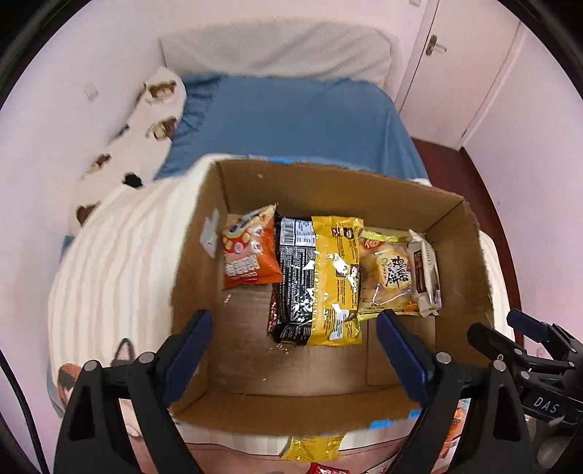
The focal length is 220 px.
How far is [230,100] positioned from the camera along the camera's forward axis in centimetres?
91.0

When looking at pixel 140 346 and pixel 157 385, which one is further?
pixel 140 346

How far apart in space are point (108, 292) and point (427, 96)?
181.4 cm

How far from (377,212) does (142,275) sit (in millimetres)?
309

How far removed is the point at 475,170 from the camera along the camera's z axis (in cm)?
129.5

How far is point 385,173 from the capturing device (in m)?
0.746

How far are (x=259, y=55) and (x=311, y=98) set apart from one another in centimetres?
44.6

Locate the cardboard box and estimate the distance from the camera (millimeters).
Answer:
(364, 190), 245 millimeters

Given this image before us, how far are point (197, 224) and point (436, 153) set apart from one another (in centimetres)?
181.5

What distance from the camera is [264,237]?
0.826 feet

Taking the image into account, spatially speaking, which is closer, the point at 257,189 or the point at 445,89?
the point at 257,189

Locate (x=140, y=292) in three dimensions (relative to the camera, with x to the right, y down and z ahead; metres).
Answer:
(-0.183, 0.053, 0.215)

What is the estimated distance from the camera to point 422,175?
0.761 m

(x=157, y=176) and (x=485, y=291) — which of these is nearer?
(x=485, y=291)

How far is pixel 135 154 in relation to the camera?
2.282ft

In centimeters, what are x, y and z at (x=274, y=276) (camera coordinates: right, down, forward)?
(-2.3, 3.2, 24.5)

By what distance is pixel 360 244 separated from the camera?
0.910 ft

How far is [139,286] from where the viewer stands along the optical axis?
0.715 feet
